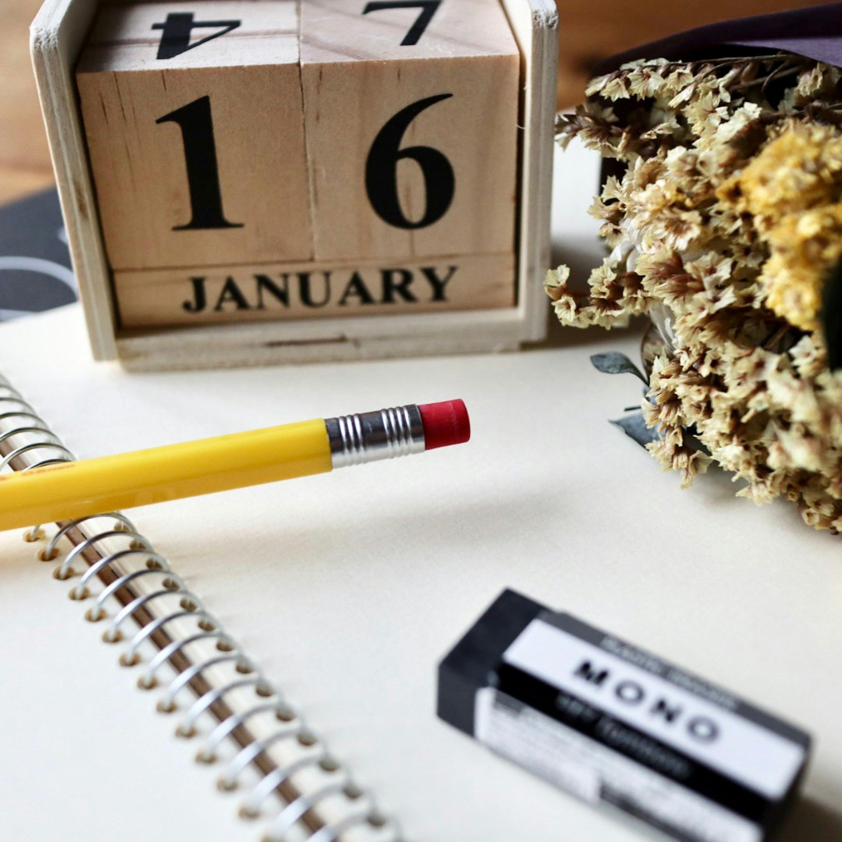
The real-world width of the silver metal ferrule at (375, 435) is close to 8 mm.
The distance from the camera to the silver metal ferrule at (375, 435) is 255 mm.
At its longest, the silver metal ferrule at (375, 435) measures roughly 15 mm.
